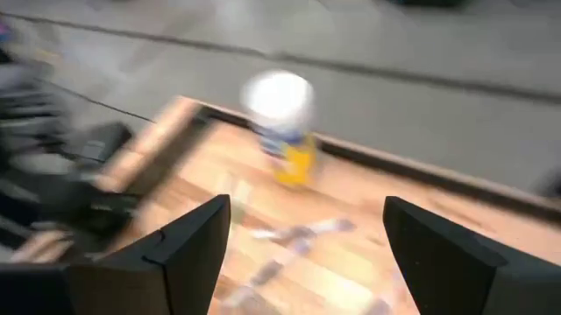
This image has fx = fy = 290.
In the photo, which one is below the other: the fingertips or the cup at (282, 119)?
the fingertips
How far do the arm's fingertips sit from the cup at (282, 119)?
33.9 cm
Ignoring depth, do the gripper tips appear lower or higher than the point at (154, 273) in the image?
higher
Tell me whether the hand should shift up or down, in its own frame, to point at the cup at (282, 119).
down
